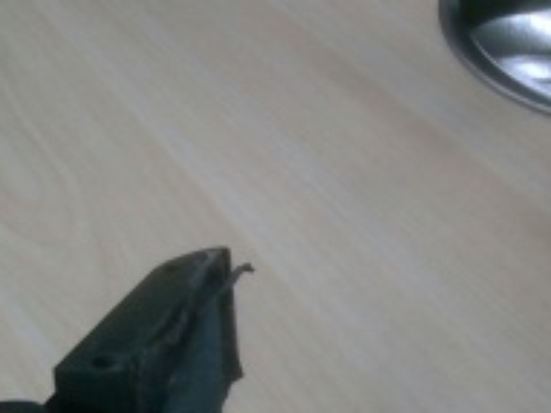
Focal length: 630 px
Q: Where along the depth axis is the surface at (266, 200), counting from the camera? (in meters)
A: 0.223m
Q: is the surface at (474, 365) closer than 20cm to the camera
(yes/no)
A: Yes
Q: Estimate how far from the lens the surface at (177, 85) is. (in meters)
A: 0.268m
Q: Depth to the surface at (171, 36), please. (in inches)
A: 11.4in
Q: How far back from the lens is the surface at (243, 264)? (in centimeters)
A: 20.6cm
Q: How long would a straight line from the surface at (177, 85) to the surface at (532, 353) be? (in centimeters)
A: 17.5cm
